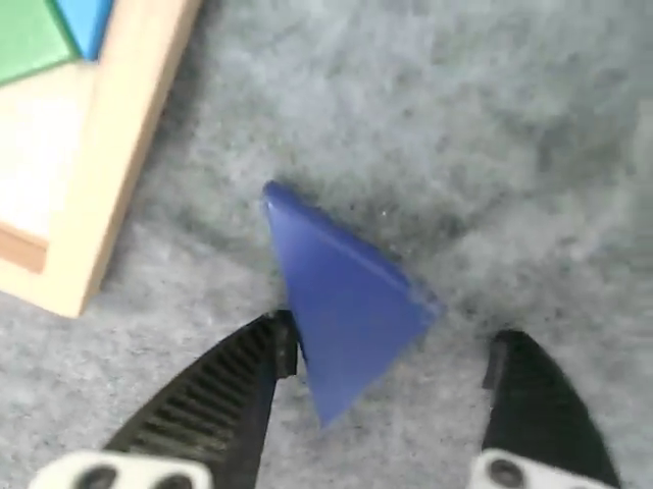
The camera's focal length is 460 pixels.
<question>I need the actual distance from the dark blue wooden triangle at (347, 295) to pixel (388, 140), not the on-screen one. Answer in cm. Just the number.</question>
<answer>4.0</answer>
<question>I need the actual distance from pixel (507, 424) to pixel (193, 458), not the on-screen one. Answer in cm. Just the number.</question>
<answer>5.7</answer>
<question>I need the actual distance from pixel (161, 406) to pixel (167, 337), not the on-screen one. Answer in cm. Just the number.</question>
<answer>5.7</answer>
<question>I need the actual distance from pixel (145, 240) to pixel (279, 156), not the on-screen one. Answer in cm. Just the number.</question>
<answer>4.6</answer>
<question>What's the distance to the dark blue wooden triangle at (347, 295) from the camera position? Answer in cm. Just the number.</question>
<answer>11.7</answer>
<question>So how far away from us is pixel (507, 424) in this picture? Answer in cm. Just the number.</question>
<answer>8.6</answer>
<question>camera to pixel (145, 240) distance pls
Answer in cm. Just the number.</question>
<answer>12.9</answer>
<question>Do you think pixel (167, 337) or pixel (388, 140) is closer to the camera?</question>
<answer>pixel (388, 140)</answer>
